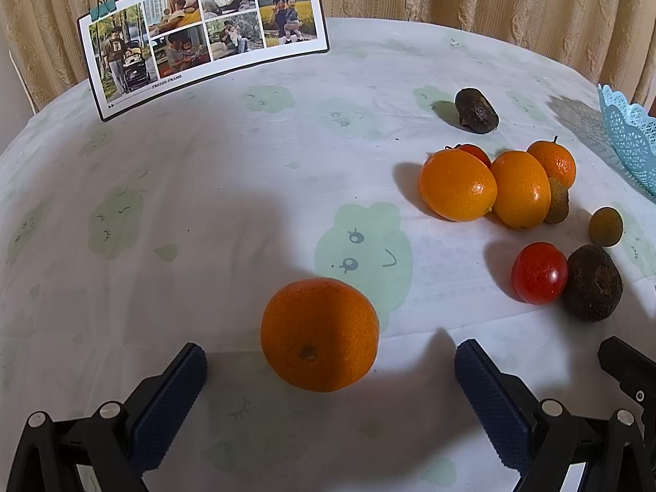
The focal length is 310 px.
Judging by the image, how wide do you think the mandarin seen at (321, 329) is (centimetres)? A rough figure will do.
4 centimetres

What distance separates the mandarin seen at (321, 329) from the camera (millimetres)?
87 millimetres

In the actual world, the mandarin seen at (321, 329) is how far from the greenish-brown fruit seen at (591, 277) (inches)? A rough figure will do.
5 inches

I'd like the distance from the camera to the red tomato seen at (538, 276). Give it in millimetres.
112 millimetres

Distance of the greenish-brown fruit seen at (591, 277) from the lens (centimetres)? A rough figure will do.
11 centimetres

